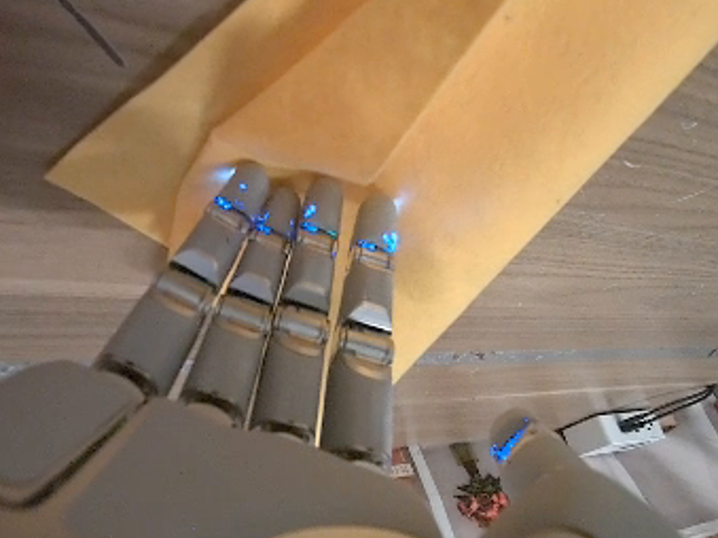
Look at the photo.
### What depth does the camera see the surface at (x=464, y=348) at (cm)? Round it.
Measured from the camera, the surface at (x=464, y=348) is 33 centimetres away.

### Between the surface at (x=388, y=26) and the surface at (x=704, y=289), how far is it (cm)? Round it.
The distance of the surface at (x=704, y=289) from the surface at (x=388, y=26) is about 32 centimetres.

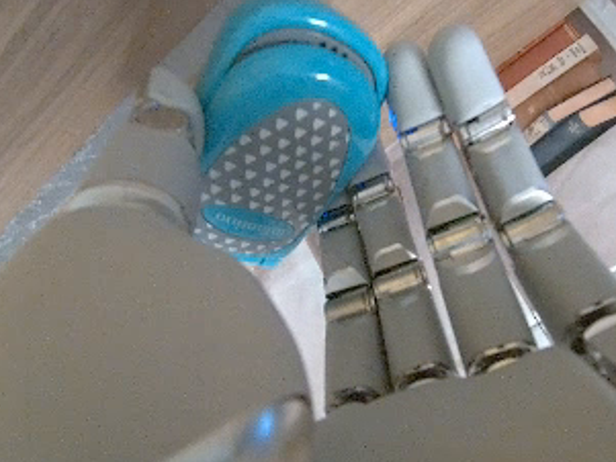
### What depth does the camera see the surface at (x=584, y=199) at (cm)? Round it.
Measured from the camera, the surface at (x=584, y=199) is 36 centimetres away.

### Between the surface at (x=584, y=199) and the surface at (x=111, y=131), how far is it (cm)? Round it.
The distance of the surface at (x=111, y=131) from the surface at (x=584, y=199) is about 34 centimetres.

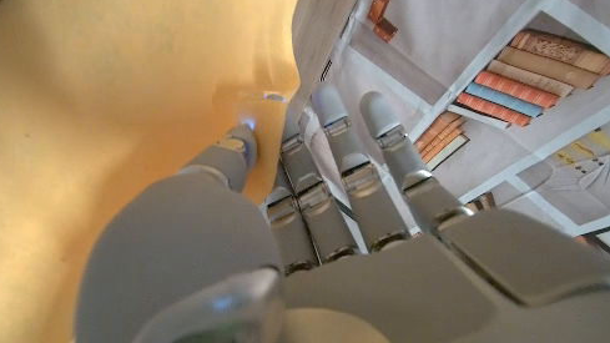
### What depth does the camera see the surface at (x=485, y=97) at (cm)? Round it.
Measured from the camera, the surface at (x=485, y=97) is 46 centimetres away.

### Between the surface at (x=452, y=125) and the surface at (x=489, y=152), how far is it (cm)? Round it.
The distance of the surface at (x=489, y=152) from the surface at (x=452, y=125) is about 7 centimetres.

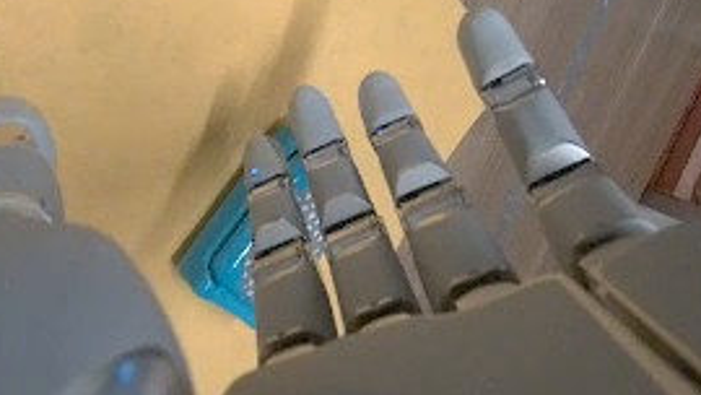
### What depth does the camera see the phone @ (x=221, y=255) at (cm)? Round it.
Measured from the camera, the phone @ (x=221, y=255) is 24 centimetres away.

### Between the phone @ (x=221, y=255) and the surface at (x=642, y=198), how far is it (cm)? Round it.
The distance of the surface at (x=642, y=198) from the phone @ (x=221, y=255) is about 54 centimetres.

